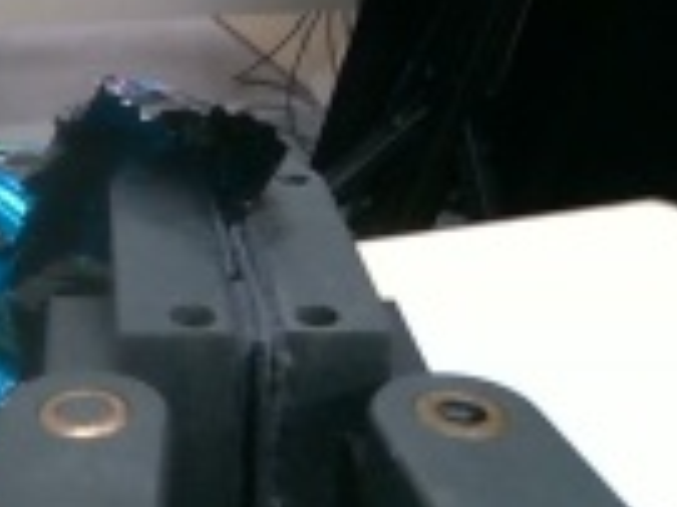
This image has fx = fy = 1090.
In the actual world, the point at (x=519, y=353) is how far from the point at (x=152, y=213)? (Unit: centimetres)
~45.4 cm.

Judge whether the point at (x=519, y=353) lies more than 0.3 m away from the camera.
Yep.

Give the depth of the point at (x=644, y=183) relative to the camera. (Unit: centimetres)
~167.5 cm.

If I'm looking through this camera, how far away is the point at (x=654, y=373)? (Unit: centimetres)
~56.3 cm.

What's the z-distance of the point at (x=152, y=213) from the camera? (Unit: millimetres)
~100 mm.

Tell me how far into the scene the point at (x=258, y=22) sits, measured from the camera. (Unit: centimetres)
~211.5 cm.

